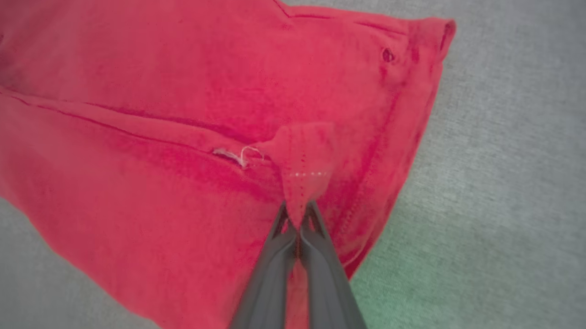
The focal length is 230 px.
Query: When you look at this picture and think about how far things are from the camera, which would you say is nearer, the spot at pixel (373, 182) or the spot at pixel (71, 214)?
Result: The spot at pixel (373, 182)
Query: Along the camera's viewing axis, how much farther is the spot at pixel (424, 129) than the spot at pixel (271, 266) (millimeters)?
Result: About 61 mm
Query: What's the distance to the spot at pixel (476, 66) from the camera position (millimeters)?
Result: About 134 mm
Query: Has the spot at pixel (397, 235) got more than 300 mm of space between it and the camera? (yes/no)
Result: No
Query: Compute the depth of the spot at pixel (506, 51) in camera coordinates. (in millimeters)
Result: About 134 mm
